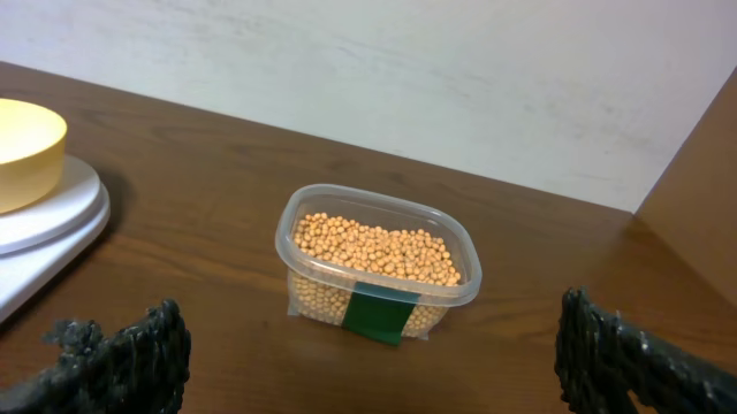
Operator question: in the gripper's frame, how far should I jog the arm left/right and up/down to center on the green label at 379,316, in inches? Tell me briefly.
Move the gripper 0.4 inches right and 4.7 inches down.
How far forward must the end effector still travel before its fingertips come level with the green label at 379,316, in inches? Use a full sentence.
The green label at 379,316 lies ahead of the gripper tips, along the gripper axis, by 5.8 inches.
